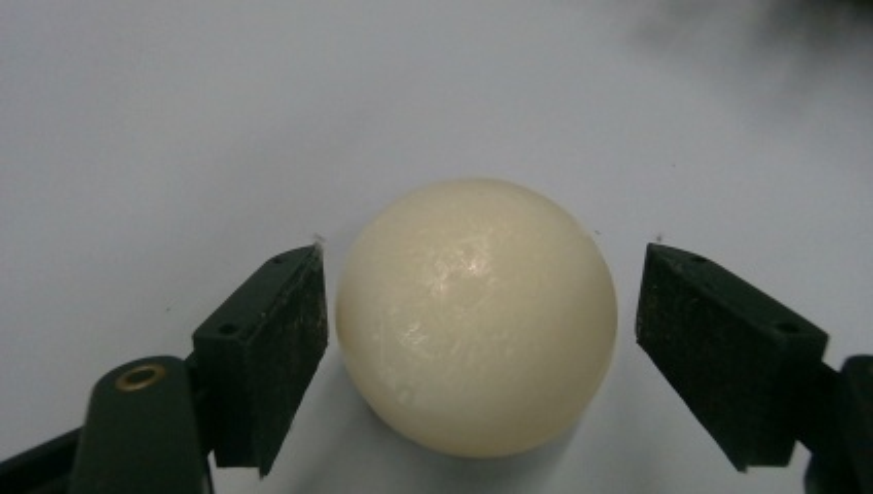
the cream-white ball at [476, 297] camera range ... 10 cm
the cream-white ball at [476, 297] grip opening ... 6 cm
